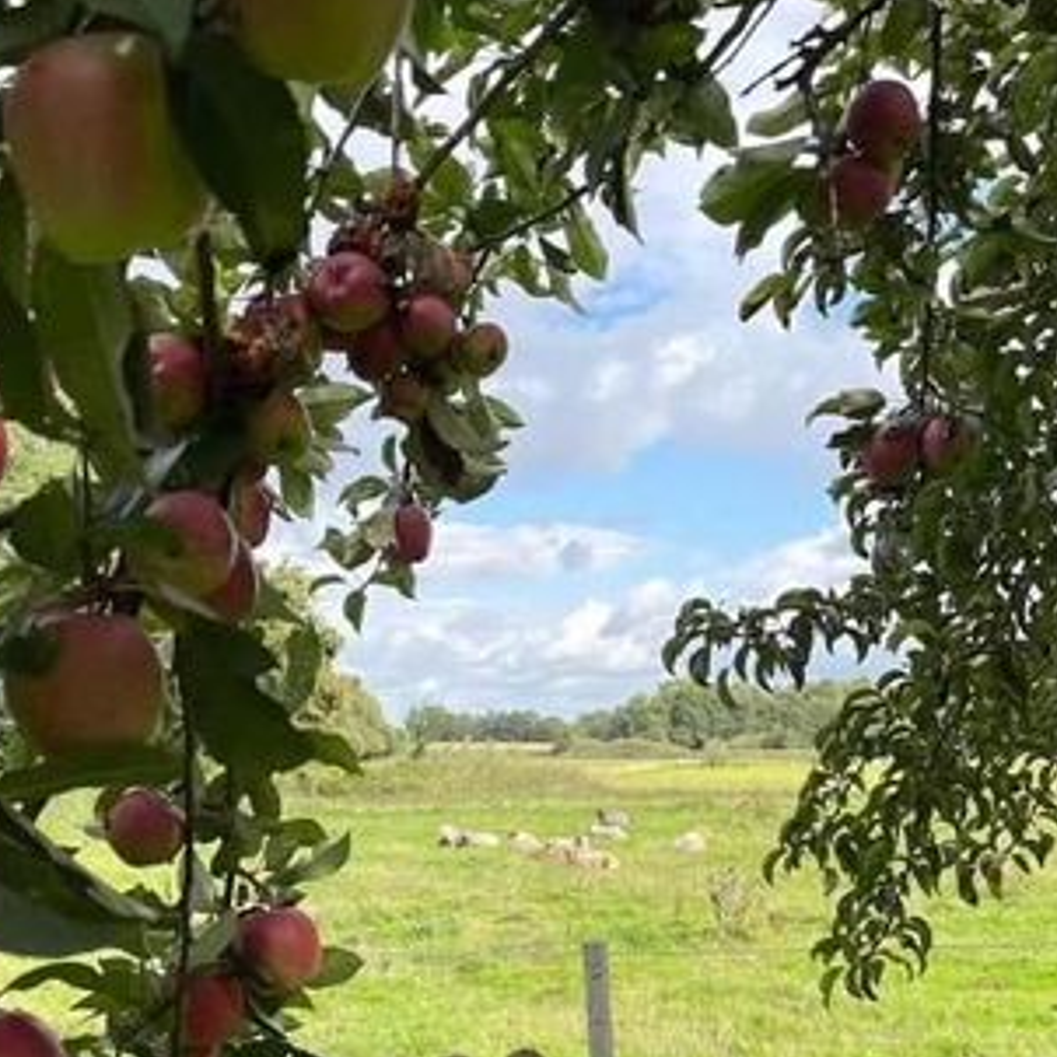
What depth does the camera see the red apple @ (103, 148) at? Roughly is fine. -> About 99 cm
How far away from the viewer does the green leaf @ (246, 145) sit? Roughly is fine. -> About 99 cm
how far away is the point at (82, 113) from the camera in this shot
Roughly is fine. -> About 99 cm
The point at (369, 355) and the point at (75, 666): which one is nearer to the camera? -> The point at (75, 666)
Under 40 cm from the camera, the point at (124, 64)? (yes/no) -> No
